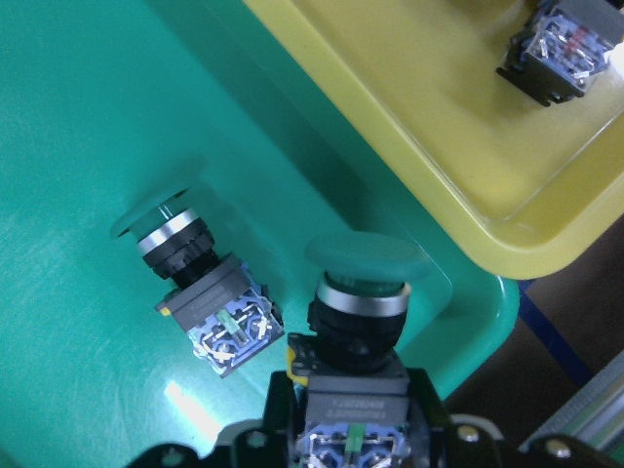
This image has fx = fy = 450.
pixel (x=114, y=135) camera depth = 0.203 metres.
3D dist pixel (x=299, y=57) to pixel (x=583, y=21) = 0.122 metres.
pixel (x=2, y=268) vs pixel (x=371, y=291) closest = Pixel (x=371, y=291).
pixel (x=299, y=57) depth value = 0.180 metres.
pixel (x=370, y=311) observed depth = 0.131 metres.
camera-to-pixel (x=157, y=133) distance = 0.205 metres.
